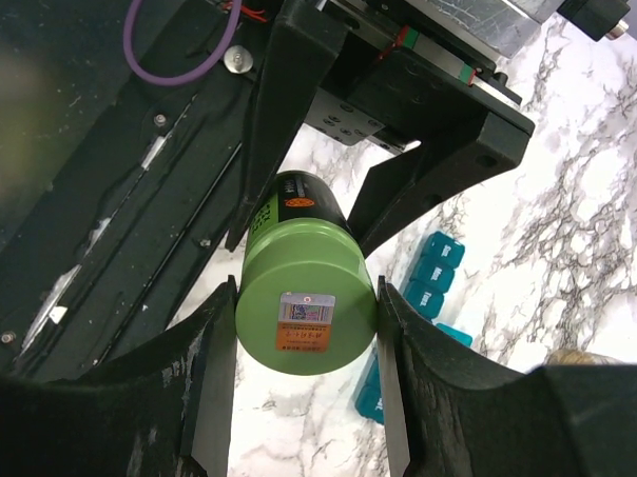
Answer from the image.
Can you tell if the spot at (47, 278) is more than 50 centimetres away from the camera?
No

Can you tell if the spot at (212, 244) is more than 24 centimetres away from the camera?
Yes

Can you tell if the spot at (589, 186) is more than 80 centimetres away from the camera?
No

Can you tell if the spot at (200, 311) is more than 20 centimetres away from the camera?
No

Can you tell if the spot at (353, 357) is more than 20 centimetres away from the camera?
No

Can you tell if the spot at (514, 203) is more than 28 centimetres away from the camera?
Yes

